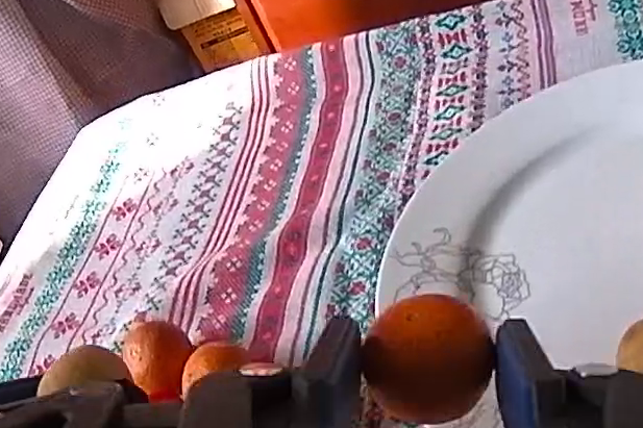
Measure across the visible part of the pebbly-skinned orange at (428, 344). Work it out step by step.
True span ≈ 2.5 cm
Endpoints: (428, 294), (428, 426)
Span in the image = 426 − 294 = 132 px
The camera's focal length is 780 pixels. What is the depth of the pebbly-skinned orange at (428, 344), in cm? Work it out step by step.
Depth = focal length × true span / span in the image = 780 × 2.5 / 132 = 14.8 cm
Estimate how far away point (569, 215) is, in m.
0.298
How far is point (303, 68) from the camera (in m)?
0.441
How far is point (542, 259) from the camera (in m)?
0.285
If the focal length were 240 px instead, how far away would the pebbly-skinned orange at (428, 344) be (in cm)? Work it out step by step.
Depth = focal length × true span / span in the image = 240 × 2.5 / 132 = 4.5 cm
